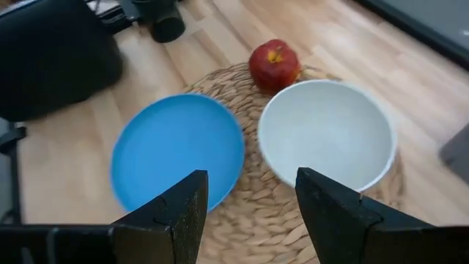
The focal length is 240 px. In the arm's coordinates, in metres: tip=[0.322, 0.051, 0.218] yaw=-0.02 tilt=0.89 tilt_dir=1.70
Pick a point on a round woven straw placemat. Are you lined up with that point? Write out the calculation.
Round woven straw placemat: pixel (254, 230)
Spot straight below the gripper: (272, 234)
Error right in the picture ~ -0.021 m
Error up in the picture ~ 0.005 m
Picture right, in the arm's axes = (cos(yaw), sin(yaw)) = (cos(-0.02), sin(-0.02)) = (1.000, -0.020)
Picture up, in the arm's axes = (-sin(yaw), cos(yaw)) = (0.020, 1.000)
Move = error right * picture right + error up * picture up = -0.021 * (1.000, -0.020) + 0.005 * (0.020, 1.000) = (-0.021, 0.005) m
New position = tip + move = (0.322, 0.051) + (-0.021, 0.005) = (0.301, 0.056) m
Length of the move = sqrt((-0.021)**2 + 0.005**2) = 0.022 m
Lined up (within 0.02 m)? 0.022 >= 0.02, so no
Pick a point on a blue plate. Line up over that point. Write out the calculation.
Blue plate: pixel (181, 138)
Spot straight below the gripper: (272, 234)
Error right in the picture ~ -0.128 m
Error up in the picture ~ 0.139 m
Picture right, in the arm's axes = (cos(yaw), sin(yaw)) = (cos(-0.02), sin(-0.02)) = (1.000, -0.020)
Picture up, in the arm's axes = (-sin(yaw), cos(yaw)) = (0.020, 1.000)
Move = error right * picture right + error up * picture up = -0.128 * (1.000, -0.020) + 0.139 * (0.020, 1.000) = (-0.125, 0.142) m
New position = tip + move = (0.322, 0.051) + (-0.125, 0.142) = (0.197, 0.193) m
Length of the move = sqrt((-0.125)**2 + 0.142**2) = 0.189 m
Lined up already (within 0.02 m)? 0.189 >= 0.02, so no
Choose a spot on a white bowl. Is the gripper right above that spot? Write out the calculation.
White bowl: pixel (326, 132)
Spot straight below the gripper: (272, 234)
Error right in the picture ~ 0.085 m
Error up in the picture ~ 0.125 m
Picture right, in the arm's axes = (cos(yaw), sin(yaw)) = (cos(-0.02), sin(-0.02)) = (1.000, -0.020)
Picture up, in the arm's axes = (-sin(yaw), cos(yaw)) = (0.020, 1.000)
Move = error right * picture right + error up * picture up = 0.085 * (1.000, -0.020) + 0.125 * (0.020, 1.000) = (0.088, 0.123) m
New position = tip + move = (0.322, 0.051) + (0.088, 0.123) = (0.410, 0.174) m
Length of the move = sqrt(0.088**2 + 0.123**2) = 0.151 m
Lined up (within 0.02 m)? 0.151 >= 0.02, so no
